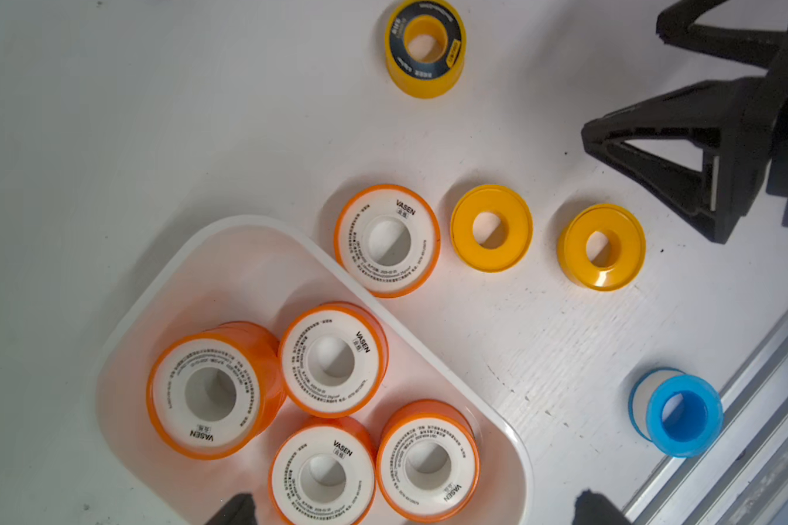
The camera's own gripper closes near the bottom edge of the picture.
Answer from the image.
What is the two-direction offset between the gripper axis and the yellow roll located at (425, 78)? 0.3 cm to the left / 8.8 cm up
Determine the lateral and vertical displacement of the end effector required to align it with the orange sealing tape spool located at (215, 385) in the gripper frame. 13.6 cm to the left / 7.3 cm down
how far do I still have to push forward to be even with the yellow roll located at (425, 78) 23.1 cm
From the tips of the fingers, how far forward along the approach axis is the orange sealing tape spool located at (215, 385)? 13.4 cm
